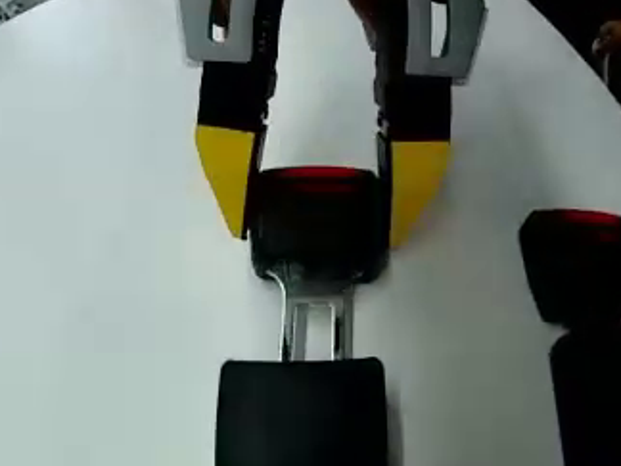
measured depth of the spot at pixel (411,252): 17.0 cm
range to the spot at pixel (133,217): 19.4 cm
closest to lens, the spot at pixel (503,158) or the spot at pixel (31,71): the spot at pixel (503,158)
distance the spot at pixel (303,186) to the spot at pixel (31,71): 38.4 cm
